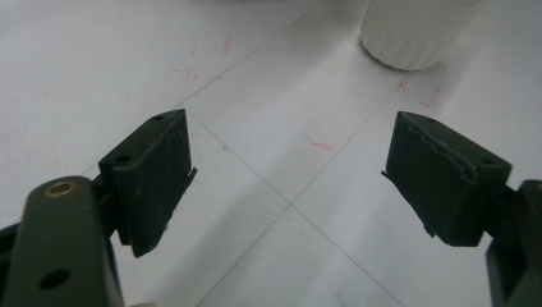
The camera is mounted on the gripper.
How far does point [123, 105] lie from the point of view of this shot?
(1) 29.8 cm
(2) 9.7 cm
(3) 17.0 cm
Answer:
3
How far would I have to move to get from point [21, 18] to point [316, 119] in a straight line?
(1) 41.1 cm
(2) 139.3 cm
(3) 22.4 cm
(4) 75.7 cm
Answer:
3
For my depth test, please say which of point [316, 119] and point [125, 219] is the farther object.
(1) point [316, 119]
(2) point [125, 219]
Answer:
1
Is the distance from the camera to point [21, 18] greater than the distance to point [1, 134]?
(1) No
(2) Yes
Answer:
2
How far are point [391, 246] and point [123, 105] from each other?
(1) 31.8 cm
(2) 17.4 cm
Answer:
2
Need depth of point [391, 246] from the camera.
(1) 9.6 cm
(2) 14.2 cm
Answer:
2
